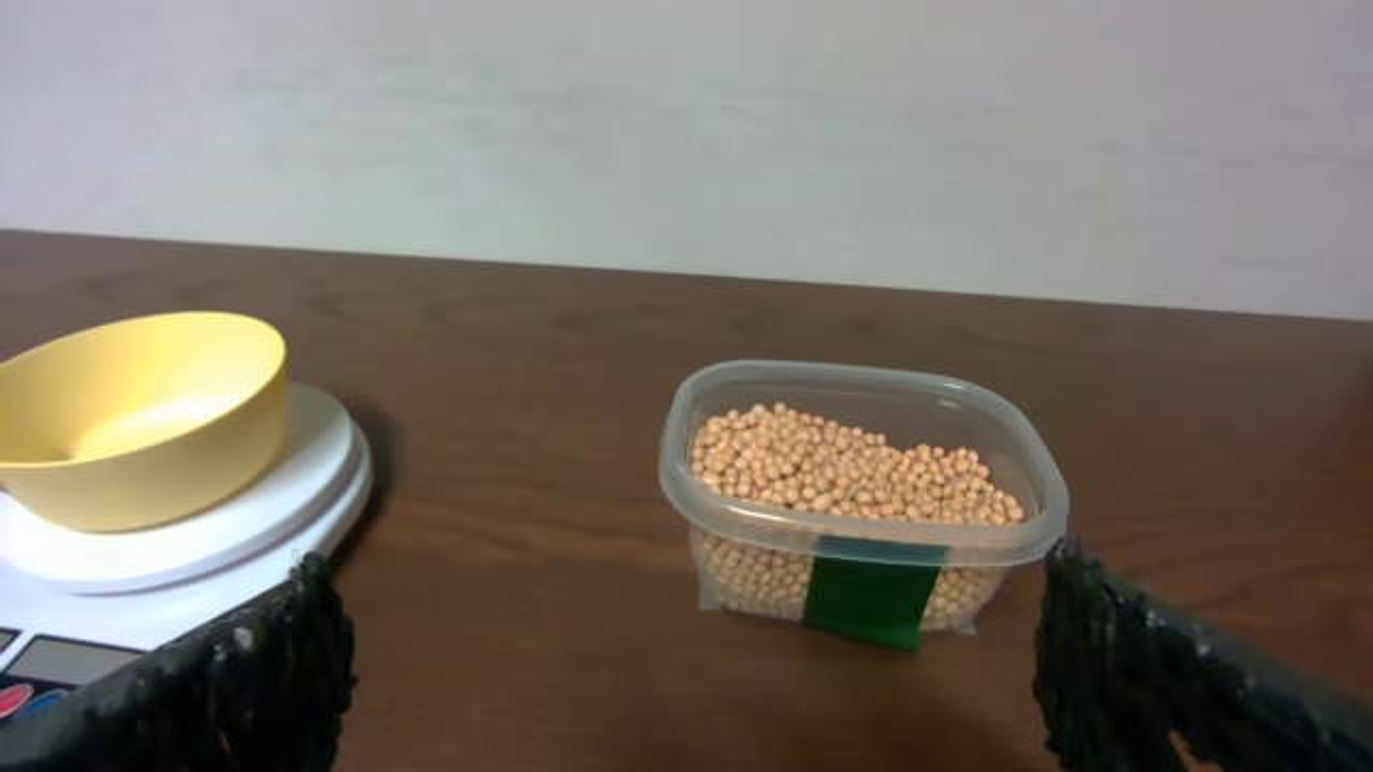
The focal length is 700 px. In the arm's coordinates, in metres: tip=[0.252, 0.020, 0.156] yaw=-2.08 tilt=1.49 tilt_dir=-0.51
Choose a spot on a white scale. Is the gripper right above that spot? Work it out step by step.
White scale: at (108, 592)
Spot straight below the gripper: below the image
Offset right in the image ≈ -0.219 m
Offset up in the image ≈ 0.126 m
Image right, in the arm's axes = (cos(yaw), sin(yaw)) = (cos(-2.08), sin(-2.08)) = (-0.487, -0.873)
Image up, in the arm's axes = (-sin(yaw), cos(yaw)) = (0.873, -0.487)
Move = offset right × image right + offset up × image up = -0.219 × (-0.487, -0.873) + 0.126 × (0.873, -0.487) = (0.217, 0.130) m
Goal = tip + move = (0.252, 0.020) + (0.217, 0.130) = (0.469, 0.150) m
Length of the move = √(0.217² + 0.130²) = 0.253 m
Lined up (within 0.02 m)? 0.253 ≥ 0.02, so no
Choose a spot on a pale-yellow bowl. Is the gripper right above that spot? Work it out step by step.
Pale-yellow bowl: at (144, 399)
Spot straight below the gripper: below the image
Offset right in the image ≈ -0.256 m
Offset up in the image ≈ 0.217 m
Image right, in the arm's axes = (cos(yaw), sin(yaw)) = (cos(-2.08), sin(-2.08)) = (-0.487, -0.873)
Image up, in the arm's axes = (-sin(yaw), cos(yaw)) = (0.873, -0.487)
Move = offset right × image right + offset up × image up = -0.256 × (-0.487, -0.873) + 0.217 × (0.873, -0.487) = (0.314, 0.118) m
Goal = tip + move = (0.252, 0.020) + (0.314, 0.118) = (0.566, 0.138) m
Length of the move = √(0.314² + 0.118²) = 0.335 m
Lined up (within 0.02 m)? 0.335 ≥ 0.02, so no
